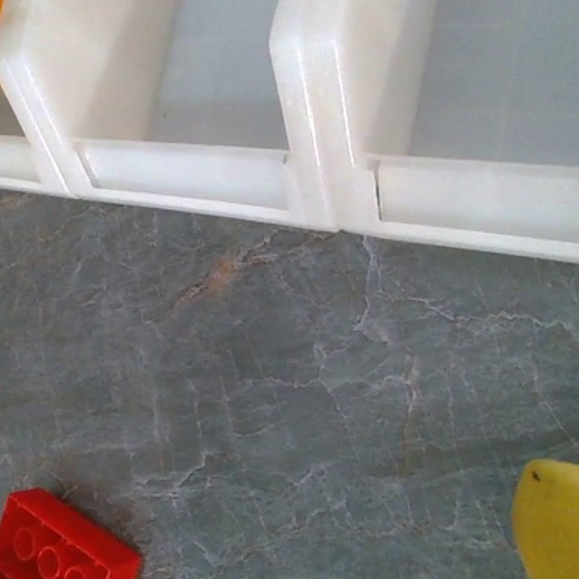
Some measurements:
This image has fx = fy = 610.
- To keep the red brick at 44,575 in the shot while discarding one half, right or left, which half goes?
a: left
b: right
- b: right
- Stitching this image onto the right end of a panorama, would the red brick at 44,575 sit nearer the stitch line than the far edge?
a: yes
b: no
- a: yes
